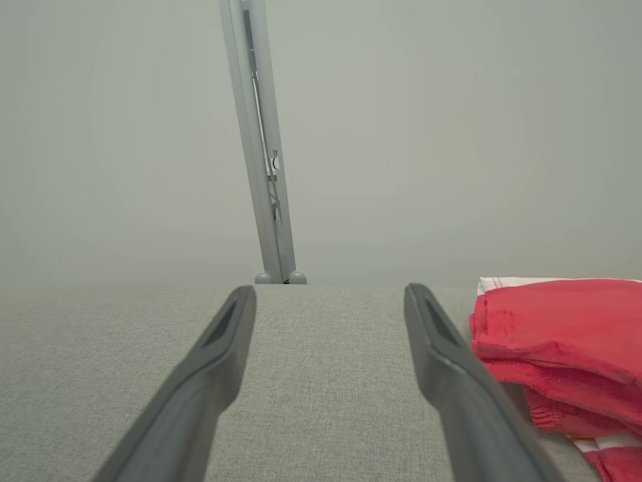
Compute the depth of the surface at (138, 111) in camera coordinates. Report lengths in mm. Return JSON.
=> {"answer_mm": 751}
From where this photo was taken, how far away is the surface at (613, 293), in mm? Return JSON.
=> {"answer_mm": 285}
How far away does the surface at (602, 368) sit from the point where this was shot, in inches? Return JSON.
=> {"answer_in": 7.5}
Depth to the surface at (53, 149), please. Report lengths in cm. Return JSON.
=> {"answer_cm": 81.8}
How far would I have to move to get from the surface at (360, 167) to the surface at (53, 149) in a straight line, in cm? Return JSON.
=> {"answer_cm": 68.0}
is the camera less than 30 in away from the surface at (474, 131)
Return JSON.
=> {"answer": true}
